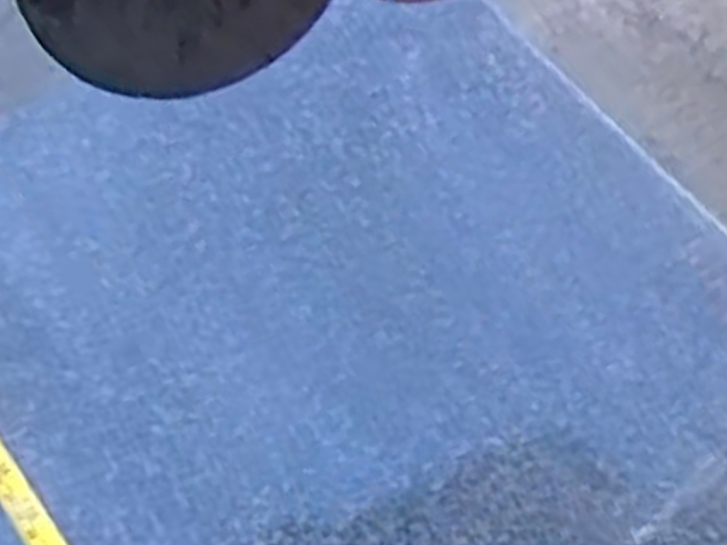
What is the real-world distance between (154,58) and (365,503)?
0.346 metres

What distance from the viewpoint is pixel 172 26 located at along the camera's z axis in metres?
0.306

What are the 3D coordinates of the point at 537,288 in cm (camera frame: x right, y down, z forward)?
(10.1, 0.9, 66.6)

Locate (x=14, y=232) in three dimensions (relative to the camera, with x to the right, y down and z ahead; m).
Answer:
(-0.205, -0.024, 0.663)

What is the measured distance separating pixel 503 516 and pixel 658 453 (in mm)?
94

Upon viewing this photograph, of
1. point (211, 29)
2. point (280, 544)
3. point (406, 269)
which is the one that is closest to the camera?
point (211, 29)

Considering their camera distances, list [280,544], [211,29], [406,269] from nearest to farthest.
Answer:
1. [211,29]
2. [280,544]
3. [406,269]

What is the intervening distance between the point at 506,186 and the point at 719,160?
0.396 m

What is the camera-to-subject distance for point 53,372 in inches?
24.46

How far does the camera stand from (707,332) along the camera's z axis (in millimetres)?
656

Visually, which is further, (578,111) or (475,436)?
(578,111)

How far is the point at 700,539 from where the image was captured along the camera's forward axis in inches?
23.64

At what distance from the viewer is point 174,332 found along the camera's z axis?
638 millimetres

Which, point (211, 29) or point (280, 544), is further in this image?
point (280, 544)

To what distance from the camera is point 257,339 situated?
0.640 meters

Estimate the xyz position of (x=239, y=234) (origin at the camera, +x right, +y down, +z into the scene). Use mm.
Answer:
(-74, -23, 672)

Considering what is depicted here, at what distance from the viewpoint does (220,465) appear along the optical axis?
604 millimetres

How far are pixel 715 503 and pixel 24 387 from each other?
377mm

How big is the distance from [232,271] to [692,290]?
268 mm

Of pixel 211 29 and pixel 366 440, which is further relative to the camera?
pixel 366 440

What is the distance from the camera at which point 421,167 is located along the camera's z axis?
27.54 inches

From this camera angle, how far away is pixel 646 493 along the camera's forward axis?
24.00 inches

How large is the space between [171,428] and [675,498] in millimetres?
272
